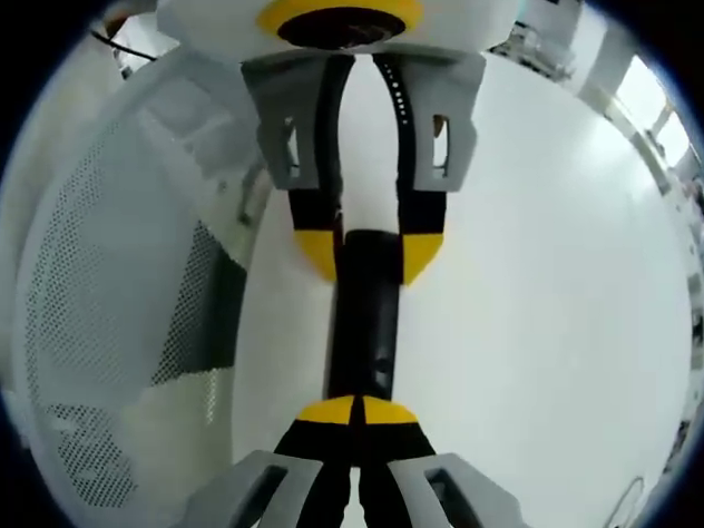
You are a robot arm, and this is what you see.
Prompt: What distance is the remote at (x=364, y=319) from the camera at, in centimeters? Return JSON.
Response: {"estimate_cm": 13.5}

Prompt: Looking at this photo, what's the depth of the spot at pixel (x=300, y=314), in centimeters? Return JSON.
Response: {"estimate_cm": 15.2}

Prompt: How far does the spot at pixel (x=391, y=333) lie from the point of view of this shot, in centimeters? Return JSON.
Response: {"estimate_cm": 13.4}

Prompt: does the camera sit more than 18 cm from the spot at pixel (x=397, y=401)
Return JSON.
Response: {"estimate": false}

